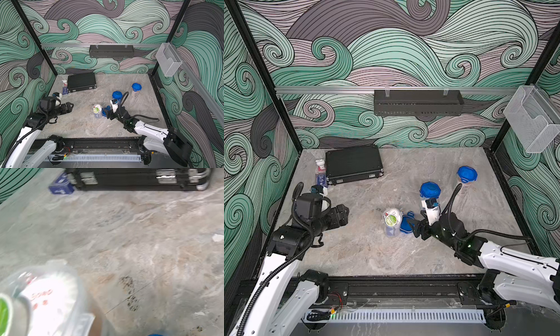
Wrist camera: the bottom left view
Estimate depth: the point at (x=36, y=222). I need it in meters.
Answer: 0.524
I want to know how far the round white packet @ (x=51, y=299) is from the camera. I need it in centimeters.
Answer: 13.9
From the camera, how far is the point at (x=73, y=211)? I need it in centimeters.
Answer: 49.5
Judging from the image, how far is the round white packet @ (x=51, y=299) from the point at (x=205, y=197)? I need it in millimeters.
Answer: 325
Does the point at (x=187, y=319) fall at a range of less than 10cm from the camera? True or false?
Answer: False.
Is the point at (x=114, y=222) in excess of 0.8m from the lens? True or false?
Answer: False.
